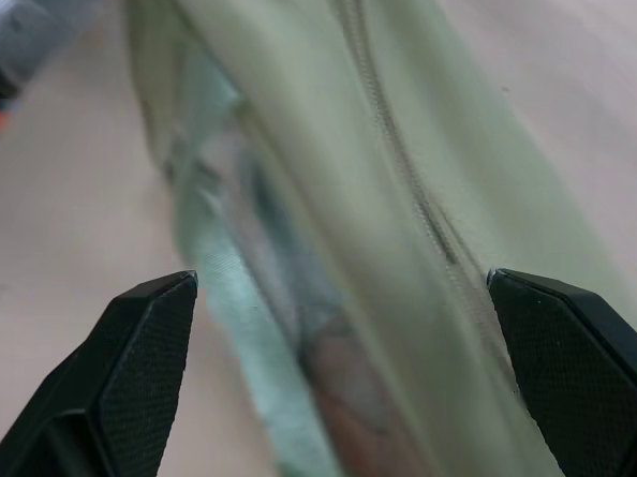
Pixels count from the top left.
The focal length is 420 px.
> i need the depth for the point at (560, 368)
Roughly 7.8 centimetres
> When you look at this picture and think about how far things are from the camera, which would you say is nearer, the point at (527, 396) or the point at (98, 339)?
The point at (98, 339)
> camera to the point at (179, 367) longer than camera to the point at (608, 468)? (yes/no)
Yes
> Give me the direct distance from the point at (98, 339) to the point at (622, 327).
Roughly 8.6 centimetres
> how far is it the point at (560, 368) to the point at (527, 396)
Roughly 1.4 centimetres
